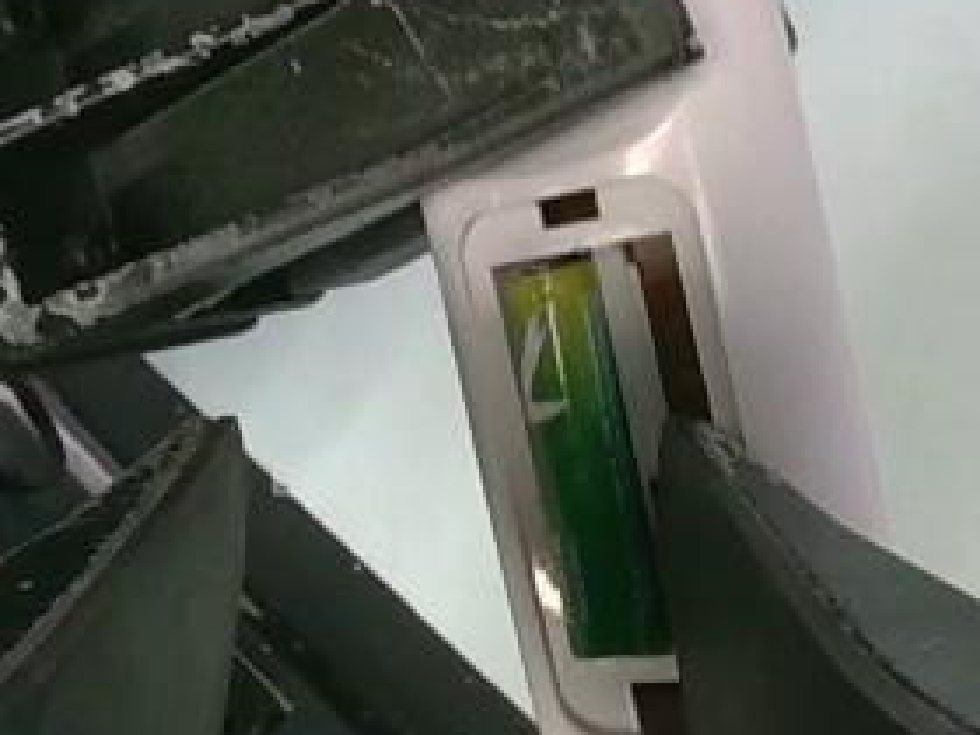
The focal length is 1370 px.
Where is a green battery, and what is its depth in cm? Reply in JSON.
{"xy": [554, 299], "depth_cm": 15.0}
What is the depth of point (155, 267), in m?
0.153
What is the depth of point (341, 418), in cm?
47.5
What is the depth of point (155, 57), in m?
0.154
